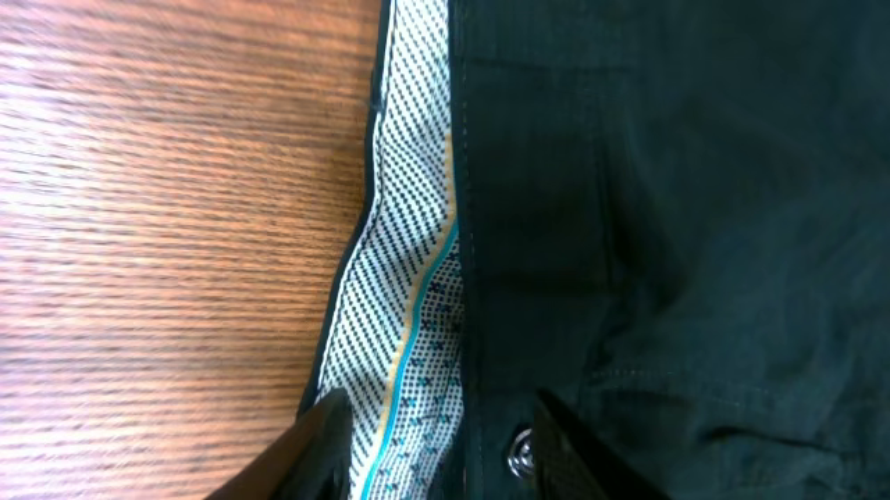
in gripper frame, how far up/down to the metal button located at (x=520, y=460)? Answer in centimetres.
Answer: Shift 3.7 cm down.
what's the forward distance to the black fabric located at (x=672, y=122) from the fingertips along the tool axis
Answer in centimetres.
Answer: Estimated 6.6 cm.
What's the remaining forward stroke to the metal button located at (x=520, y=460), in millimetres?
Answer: Approximately 18 mm.
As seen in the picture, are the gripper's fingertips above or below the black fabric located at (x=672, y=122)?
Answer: In the picture, the gripper's fingertips are below the black fabric located at (x=672, y=122).
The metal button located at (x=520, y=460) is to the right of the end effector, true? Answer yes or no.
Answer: Yes
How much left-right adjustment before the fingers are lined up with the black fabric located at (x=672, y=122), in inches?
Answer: About 2.7 in to the right, I think.
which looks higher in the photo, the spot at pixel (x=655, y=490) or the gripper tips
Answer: The gripper tips are higher in the photo.
